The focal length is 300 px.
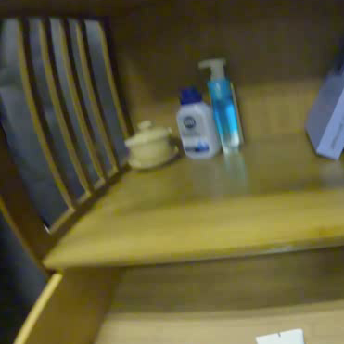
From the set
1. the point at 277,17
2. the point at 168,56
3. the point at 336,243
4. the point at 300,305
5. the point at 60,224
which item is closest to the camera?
the point at 336,243

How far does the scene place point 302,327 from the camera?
0.832ft

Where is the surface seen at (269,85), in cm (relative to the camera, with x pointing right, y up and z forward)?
(16.4, 19.0, 53.0)

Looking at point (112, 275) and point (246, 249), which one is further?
point (112, 275)

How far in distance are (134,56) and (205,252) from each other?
1.541ft

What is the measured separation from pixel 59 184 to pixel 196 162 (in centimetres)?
22.9

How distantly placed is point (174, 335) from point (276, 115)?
1.516ft

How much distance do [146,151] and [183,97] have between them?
0.386 feet

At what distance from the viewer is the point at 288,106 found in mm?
536

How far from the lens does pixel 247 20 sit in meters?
0.49

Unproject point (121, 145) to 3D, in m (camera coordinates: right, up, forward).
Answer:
(-0.099, 0.062, 0.584)

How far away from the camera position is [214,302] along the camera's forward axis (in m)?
0.33

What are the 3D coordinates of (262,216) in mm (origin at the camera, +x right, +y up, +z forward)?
(90, -50, 288)

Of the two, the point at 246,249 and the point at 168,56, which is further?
the point at 168,56

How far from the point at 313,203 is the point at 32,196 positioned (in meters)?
0.67

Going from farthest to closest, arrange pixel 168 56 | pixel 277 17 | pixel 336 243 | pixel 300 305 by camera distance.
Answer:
pixel 168 56 > pixel 277 17 > pixel 300 305 > pixel 336 243

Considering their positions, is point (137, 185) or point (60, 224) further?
point (137, 185)

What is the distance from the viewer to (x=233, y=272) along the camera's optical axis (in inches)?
14.52

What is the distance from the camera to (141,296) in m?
0.37

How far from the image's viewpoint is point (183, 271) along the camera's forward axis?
1.310 ft

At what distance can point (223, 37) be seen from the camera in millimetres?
511

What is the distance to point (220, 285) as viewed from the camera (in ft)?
1.15

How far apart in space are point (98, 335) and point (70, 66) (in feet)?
1.43
